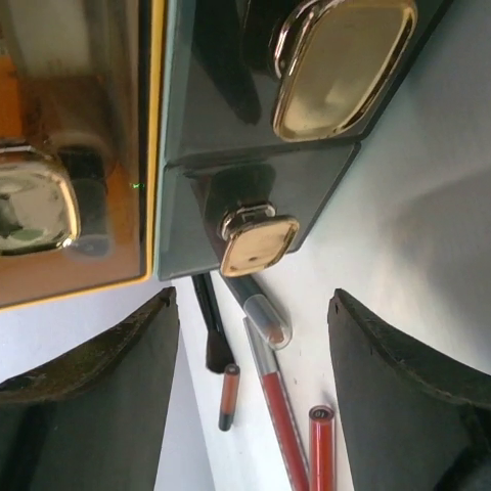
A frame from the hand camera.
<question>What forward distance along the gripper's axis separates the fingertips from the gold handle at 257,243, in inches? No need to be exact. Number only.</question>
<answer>1</answer>
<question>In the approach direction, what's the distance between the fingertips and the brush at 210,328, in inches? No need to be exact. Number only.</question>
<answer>5</answer>
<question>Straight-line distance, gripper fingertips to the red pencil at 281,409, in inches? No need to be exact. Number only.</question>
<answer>6</answer>
